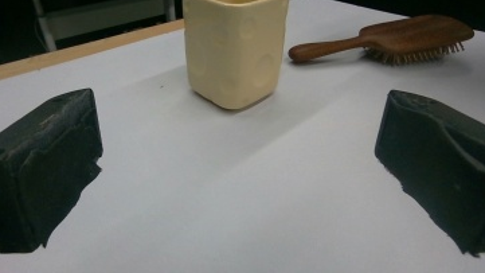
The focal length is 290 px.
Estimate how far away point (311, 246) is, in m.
0.184
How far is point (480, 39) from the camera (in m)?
0.464
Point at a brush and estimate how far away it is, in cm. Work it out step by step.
Position in the image: (417, 39)
Endpoints: (290, 56), (473, 31)
Apparent span = sqrt((473 - 290)^2 + (56 - 31)^2) = 185 px
Real span ≈ 24.9 cm
Depth = focal length * real span / apparent span = 290 * 24.9 / 185 = 39.0 cm
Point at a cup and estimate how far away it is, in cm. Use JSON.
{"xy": [235, 10], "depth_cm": 23.6}
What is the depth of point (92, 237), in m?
0.188
